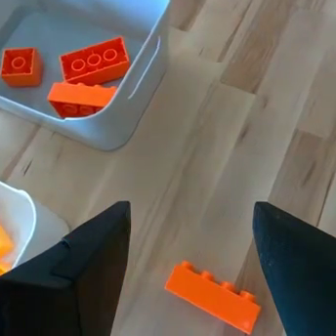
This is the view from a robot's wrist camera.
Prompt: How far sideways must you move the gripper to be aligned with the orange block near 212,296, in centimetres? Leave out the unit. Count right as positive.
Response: 2.0

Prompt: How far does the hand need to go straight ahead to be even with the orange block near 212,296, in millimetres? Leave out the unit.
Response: 77

